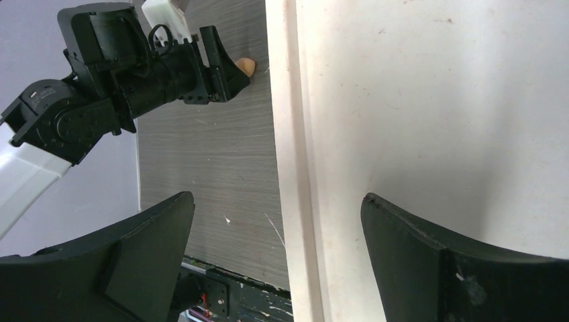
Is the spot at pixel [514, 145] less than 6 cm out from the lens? no
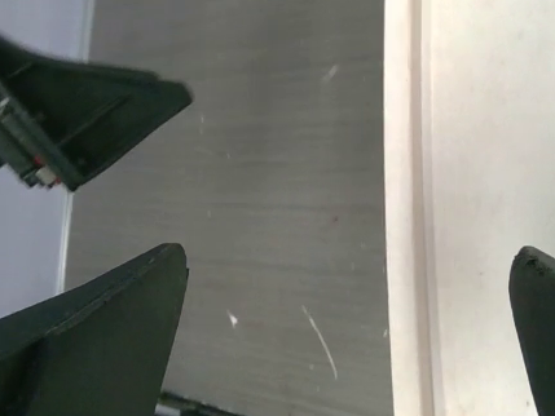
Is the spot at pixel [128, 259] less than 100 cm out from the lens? yes
